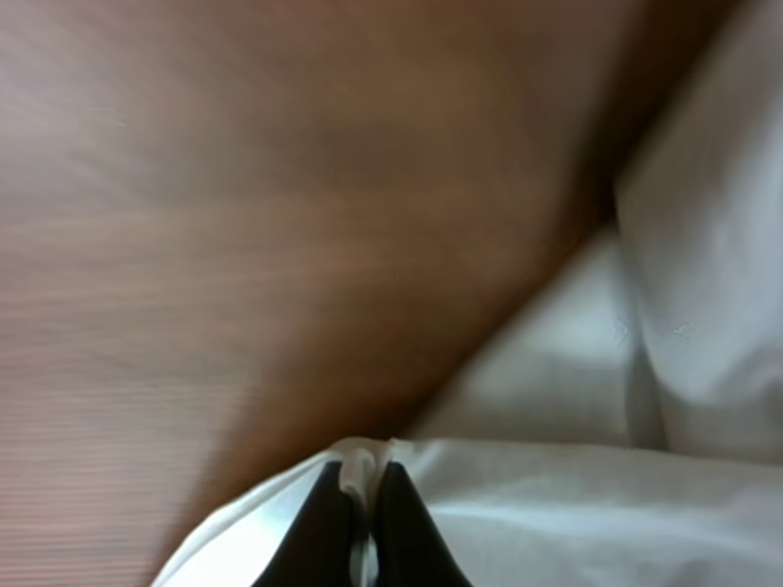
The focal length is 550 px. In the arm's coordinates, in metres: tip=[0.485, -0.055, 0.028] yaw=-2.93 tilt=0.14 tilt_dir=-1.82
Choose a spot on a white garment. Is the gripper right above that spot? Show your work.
White garment: at (716, 329)
Going straight down, the gripper lands at: (355, 383)
Offset right in the picture ≈ 0.089 m
Offset up in the picture ≈ 0.013 m
Picture right, in the arm's axes = (cos(yaw), sin(yaw)) = (cos(-2.93), sin(-2.93)) = (-0.978, -0.210)
Picture up, in the arm's axes = (-sin(yaw), cos(yaw)) = (0.210, -0.978)
Move = offset right × picture right + offset up × picture up = 0.089 × (-0.978, -0.210) + 0.013 × (0.210, -0.978) = (-0.084, -0.031) m
Goal = tip + move = (0.485, -0.055) + (-0.084, -0.031) = (0.401, -0.086) m
Length of the move = √((-0.084)² + (-0.031)²) = 0.090 m
Lined up (within 0.02 m)? 0.090 ≥ 0.02, so no
